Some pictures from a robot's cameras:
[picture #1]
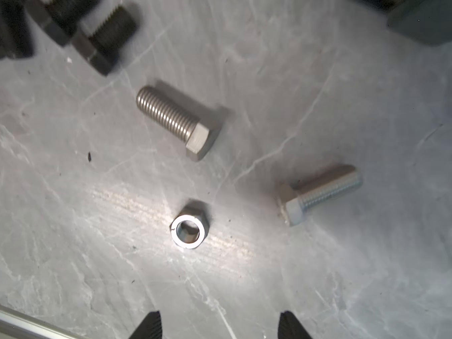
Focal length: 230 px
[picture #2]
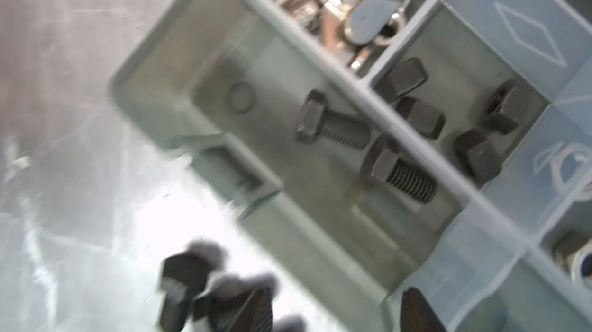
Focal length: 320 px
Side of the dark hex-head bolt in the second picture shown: right.
